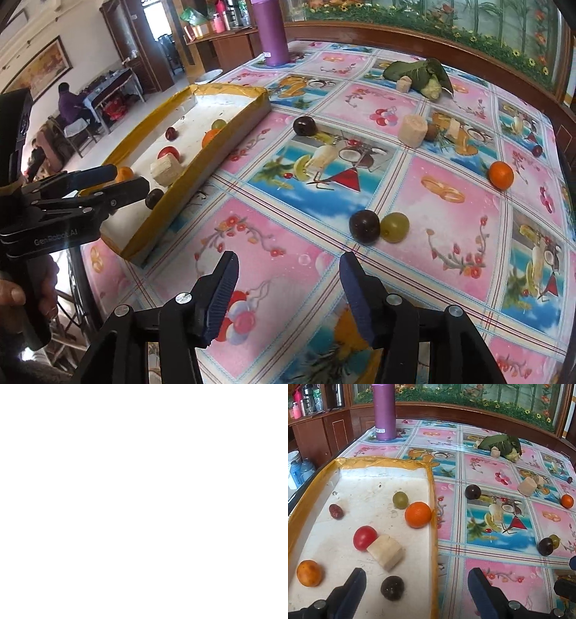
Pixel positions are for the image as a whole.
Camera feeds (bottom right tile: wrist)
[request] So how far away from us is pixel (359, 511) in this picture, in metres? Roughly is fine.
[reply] The camera is 0.24 metres from pixel (359, 511).
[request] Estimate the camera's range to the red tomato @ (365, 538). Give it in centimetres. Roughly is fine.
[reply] The camera is 18 centimetres from the red tomato @ (365, 538).
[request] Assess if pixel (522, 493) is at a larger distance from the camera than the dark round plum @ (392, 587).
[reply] Yes.
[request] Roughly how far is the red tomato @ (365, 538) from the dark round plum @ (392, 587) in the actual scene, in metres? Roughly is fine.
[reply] The distance is about 0.07 metres.
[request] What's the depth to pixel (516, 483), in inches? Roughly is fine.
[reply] Somewhere near 14 inches.
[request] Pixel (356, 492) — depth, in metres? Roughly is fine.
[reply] Somewhere near 0.27 metres.
